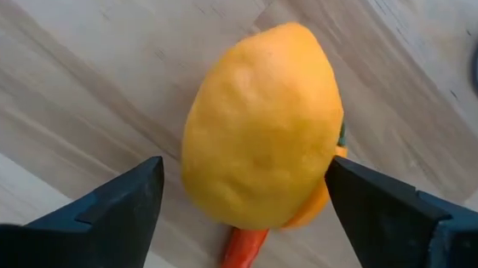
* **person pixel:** not in the image
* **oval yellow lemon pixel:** (261, 128)
